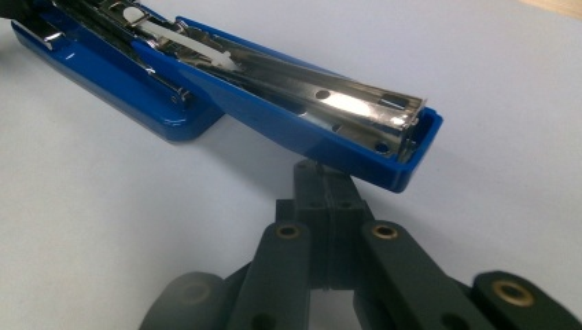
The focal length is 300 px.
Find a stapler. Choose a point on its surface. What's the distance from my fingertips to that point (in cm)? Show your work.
Where the fingertips would meet: at (314, 182), depth ≈ 11.2 cm
Stapler: at (176, 72), depth ≈ 11.2 cm
Forward = object depth - fingertip depth = 11.2 - 11.2 = 0.0 cm
Right of the fingertips ≈ -5.2 cm
Down from the fingertips ≈ -4.1 cm
Distance = √(forward² + right² + down²) = √(0.0² + (-5.2)² + (-4.1)²) = 6.6 cm
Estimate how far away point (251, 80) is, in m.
0.101
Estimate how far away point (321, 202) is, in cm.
7.5
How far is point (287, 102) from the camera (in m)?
0.084
